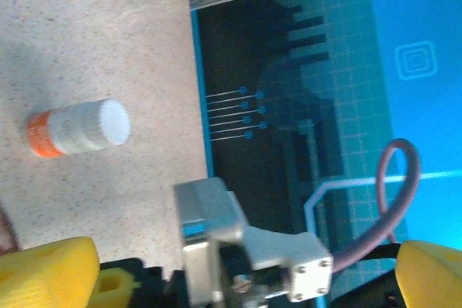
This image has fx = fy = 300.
1. If the ribbed white cap at pixel (105, 118) is the target, is a leftward correction in the camera view the wrong move?
A. no
B. yes
A. no
2. Moving sideways at a steady speed, the bottle at pixel (83, 127) would exit the picture slowest by heading which way, right or left?
A. right
B. left
A. right
